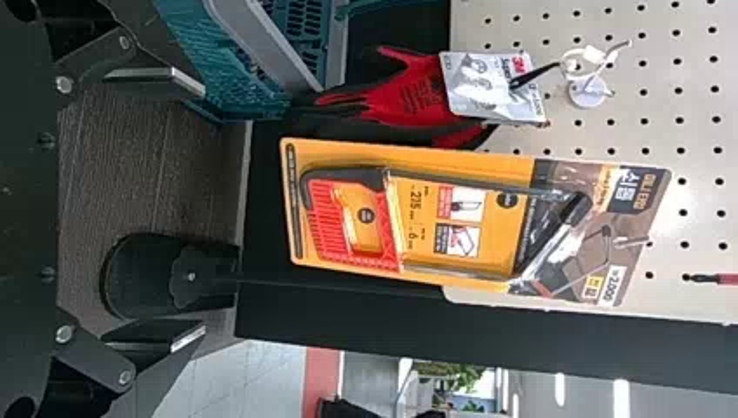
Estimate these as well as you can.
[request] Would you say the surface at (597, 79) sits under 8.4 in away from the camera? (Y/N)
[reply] N
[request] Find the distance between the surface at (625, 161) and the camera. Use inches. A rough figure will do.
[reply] about 13 in
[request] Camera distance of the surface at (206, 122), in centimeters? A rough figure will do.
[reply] about 37 cm
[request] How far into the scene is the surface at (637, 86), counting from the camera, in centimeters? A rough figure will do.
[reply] about 33 cm
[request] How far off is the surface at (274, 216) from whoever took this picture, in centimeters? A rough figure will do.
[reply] about 42 cm
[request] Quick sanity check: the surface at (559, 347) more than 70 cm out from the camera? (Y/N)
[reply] N
